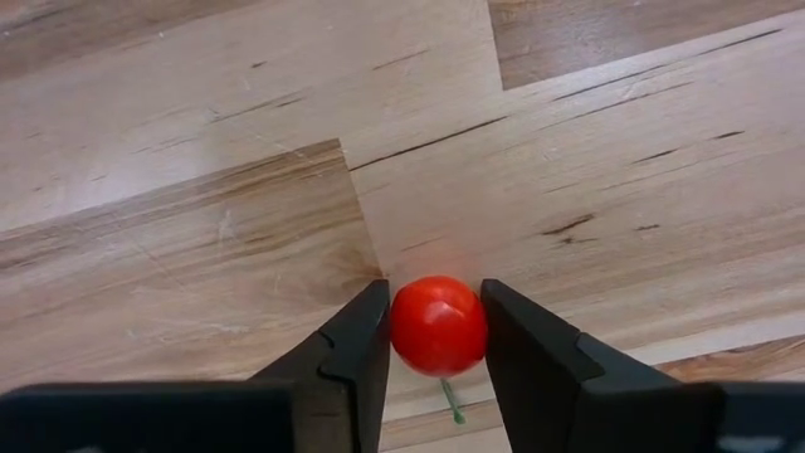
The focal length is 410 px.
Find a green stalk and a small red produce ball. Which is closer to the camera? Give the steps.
Green stalk: pixel (459, 419), depth ~ 12.9 cm
Small red produce ball: pixel (437, 308), depth ~ 9.6 cm
Depths: 9.6 < 12.9
Answer: small red produce ball
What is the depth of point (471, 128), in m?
0.098
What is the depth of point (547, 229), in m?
0.107
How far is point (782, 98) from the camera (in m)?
0.096
